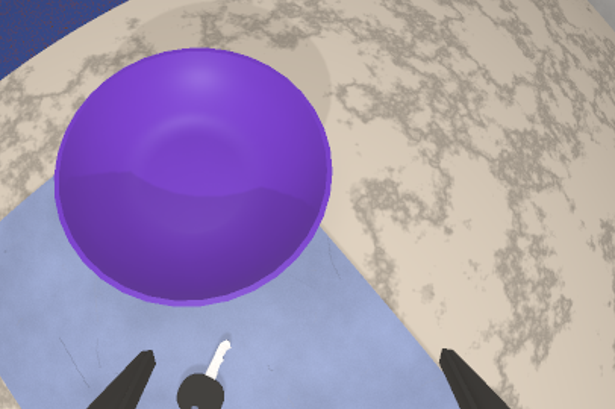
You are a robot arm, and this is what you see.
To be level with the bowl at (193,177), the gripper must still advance 14.5 cm.
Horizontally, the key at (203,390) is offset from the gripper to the left.
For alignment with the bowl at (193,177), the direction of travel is left.
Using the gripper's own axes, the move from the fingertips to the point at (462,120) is 13.3 cm to the right, 5.3 cm up and 21.7 cm forward.
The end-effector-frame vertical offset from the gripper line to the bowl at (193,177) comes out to 1.8 cm up.
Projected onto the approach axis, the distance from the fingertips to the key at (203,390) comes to 7.7 cm.
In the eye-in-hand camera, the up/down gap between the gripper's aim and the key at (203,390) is 8.5 cm down.
